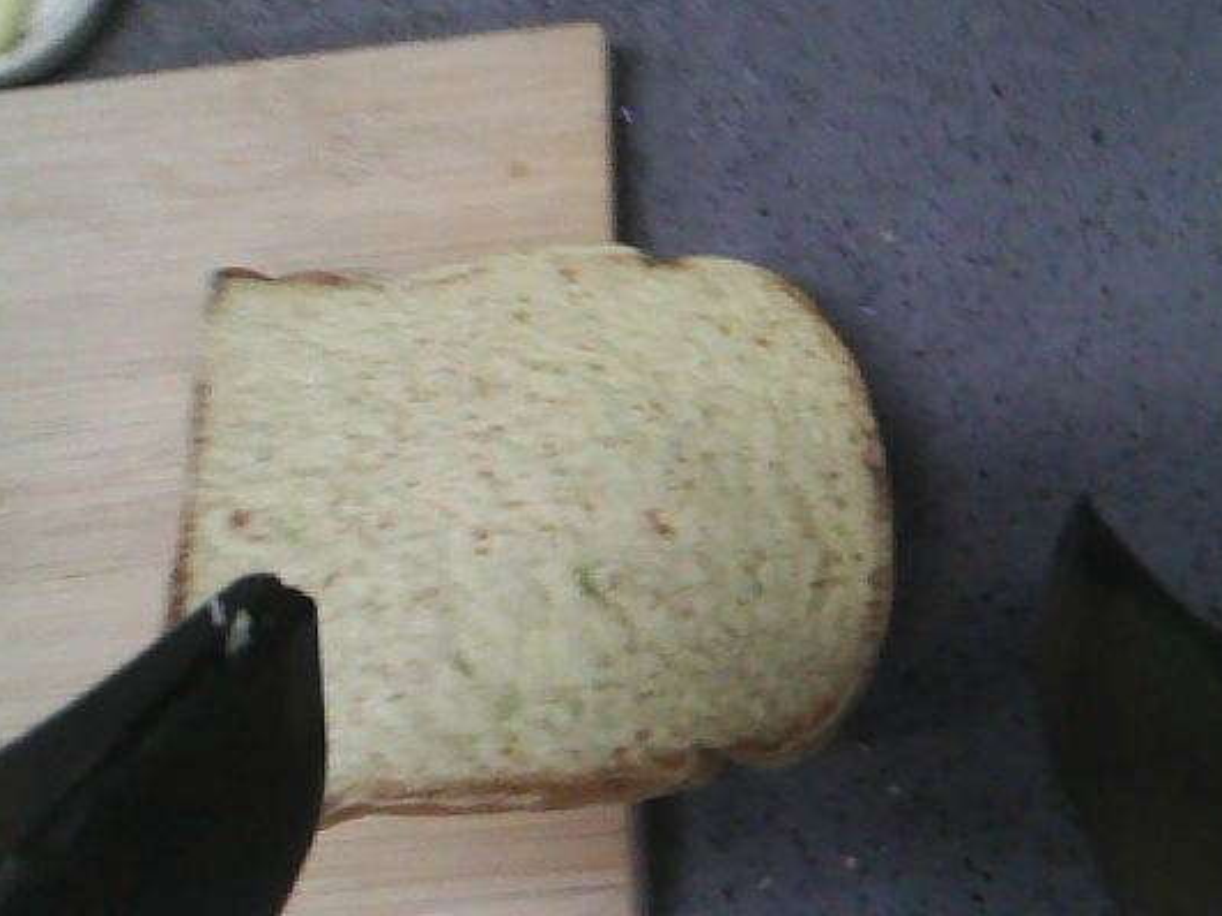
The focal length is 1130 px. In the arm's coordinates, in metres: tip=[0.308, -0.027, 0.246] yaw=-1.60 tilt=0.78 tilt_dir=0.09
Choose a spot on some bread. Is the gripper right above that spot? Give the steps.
Bread: at (567, 484)
Spot straight below the gripper: (743, 735)
Offset right in the picture ≈ -0.033 m
Offset up in the picture ≈ 0.049 m
Picture right, in the arm's axes = (cos(yaw), sin(yaw)) = (cos(-1.60), sin(-1.60)) = (-0.029, -1.000)
Picture up, in the arm's axes = (-sin(yaw), cos(yaw)) = (1.000, -0.029)
Move = offset right × picture right + offset up × picture up = -0.033 × (-0.029, -1.000) + 0.049 × (1.000, -0.029) = (0.050, 0.032) m
Goal = tip + move = (0.308, -0.027) + (0.050, 0.032) = (0.358, 0.005) m
Distance to move = √(0.050² + 0.032²) = 0.059 m
Lined up (within 0.02 m)? 0.059 ≥ 0.02, so no
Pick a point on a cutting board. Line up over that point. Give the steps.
Cutting board: at (81, 208)
Spot straight below the gripper: (743, 735)
Offset right in the picture ≈ -0.159 m
Offset up in the picture ≈ 0.129 m
Picture right, in the arm's axes = (cos(yaw), sin(yaw)) = (cos(-1.60), sin(-1.60)) = (-0.029, -1.000)
Picture up, in the arm's axes = (-sin(yaw), cos(yaw)) = (1.000, -0.029)
Move = offset right × picture right + offset up × picture up = -0.159 × (-0.029, -1.000) + 0.129 × (1.000, -0.029) = (0.134, 0.155) m
Goal = tip + move = (0.308, -0.027) + (0.134, 0.155) = (0.442, 0.128) m
Distance to move = √(0.134² + 0.155²) = 0.205 m
Lined up before the move (within 0.02 m)? 0.205 ≥ 0.02, so no
